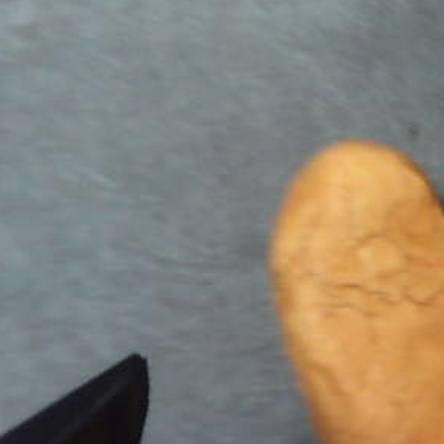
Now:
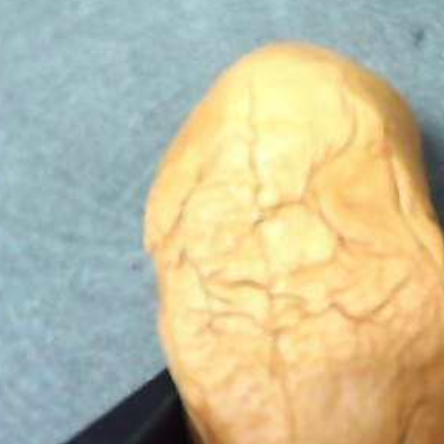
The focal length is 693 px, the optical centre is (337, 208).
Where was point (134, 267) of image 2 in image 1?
[208, 283]
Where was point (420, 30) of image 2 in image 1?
[415, 128]
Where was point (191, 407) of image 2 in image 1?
moved
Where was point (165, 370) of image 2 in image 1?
on the gripper
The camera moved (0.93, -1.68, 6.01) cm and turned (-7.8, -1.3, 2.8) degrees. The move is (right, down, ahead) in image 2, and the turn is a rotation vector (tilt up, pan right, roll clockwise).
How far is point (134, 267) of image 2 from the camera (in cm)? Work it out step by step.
Match in image 1: (208, 283)
Lens distortion: small
Without the rotation = (208, 283) rotated by (7.8, 1.3, -2.8) degrees = (226, 194)
Shift in x = 226 - 134 = 92 px
Pixels from centre = 226 - 337 = -111 px
Depth = (focal length × move right - pixels from centre × move ahead) / shift = (693 × 0.93 - (-111) × 6.01) / 92 = (644.49 - (-667.11)) / 92 = 1311.6 / 92 = 14.3 cm
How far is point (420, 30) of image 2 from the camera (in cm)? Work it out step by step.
Match in image 1: (415, 128)
Lens distortion: small
Without the rotation = (415, 128) rotated by (7.8, 1.3, -2.8) degrees = (427, 26)
Shift in x = 427 - 420 = 7 px, too small to triangulate
Estimated depth ≈ 15.6 cm
